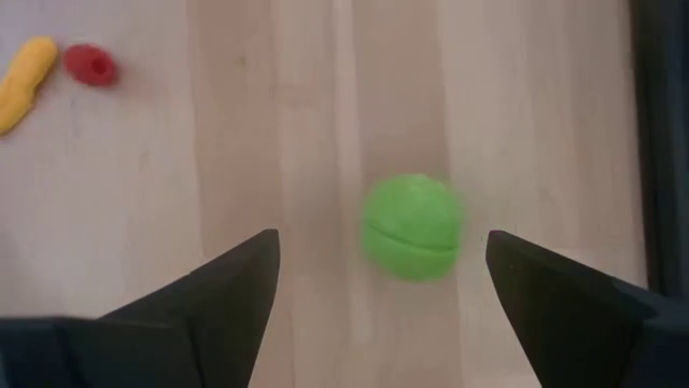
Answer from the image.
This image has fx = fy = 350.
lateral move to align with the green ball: Right by 20 mm.
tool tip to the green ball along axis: 43 mm.
